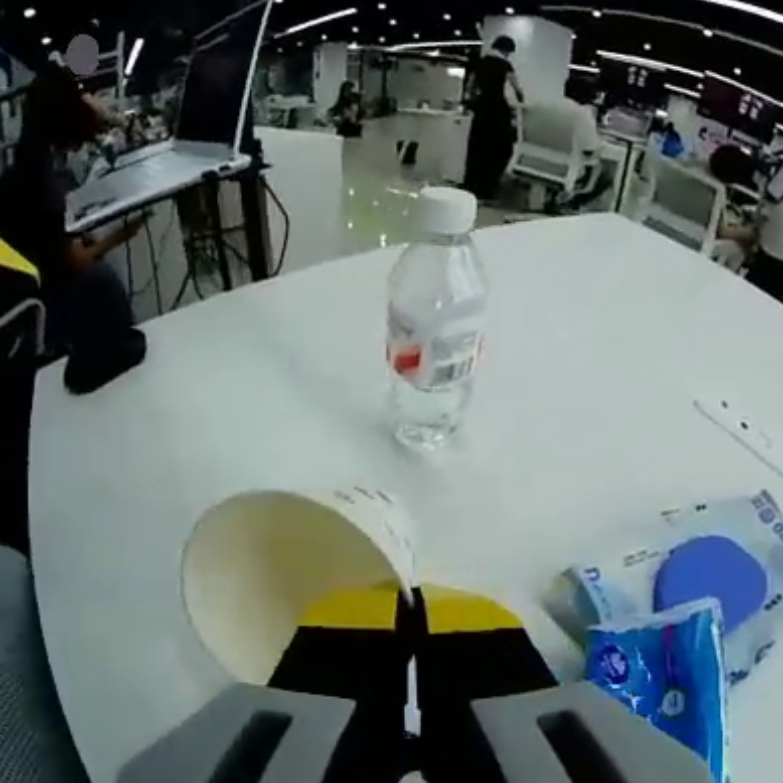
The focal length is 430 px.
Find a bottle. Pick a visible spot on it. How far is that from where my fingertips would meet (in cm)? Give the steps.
Where the fingertips would meet: pixel (446, 573), depth ≈ 12.8 cm
Bottle: pixel (435, 278), depth ≈ 22.9 cm
Ahead = object depth - fingertip depth = 22.9 - 12.8 = 10.1 cm
Right of the fingertips ≈ 0.2 cm
Down from the fingertips ≈ -12.2 cm
Straight-line distance = √(ahead² + right² + down²) = √(10.1² + 0.2² + (-12.2)²) = 15.8 cm
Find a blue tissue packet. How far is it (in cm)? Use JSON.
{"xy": [659, 661], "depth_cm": 15.6}
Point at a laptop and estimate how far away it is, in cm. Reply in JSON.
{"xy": [212, 111], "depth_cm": 48.7}
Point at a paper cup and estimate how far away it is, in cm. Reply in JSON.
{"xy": [270, 550], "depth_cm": 11.5}
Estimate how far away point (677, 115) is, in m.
2.30
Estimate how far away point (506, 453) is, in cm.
31.0
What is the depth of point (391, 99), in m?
4.71
